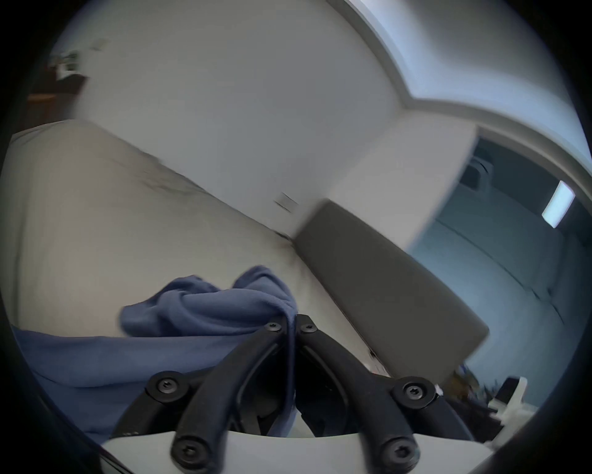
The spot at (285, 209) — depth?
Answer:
About 142.4 cm.
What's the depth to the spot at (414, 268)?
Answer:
About 74.1 cm.
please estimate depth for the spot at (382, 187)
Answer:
About 115.2 cm.
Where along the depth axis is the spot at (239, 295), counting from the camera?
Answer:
About 11.2 cm.
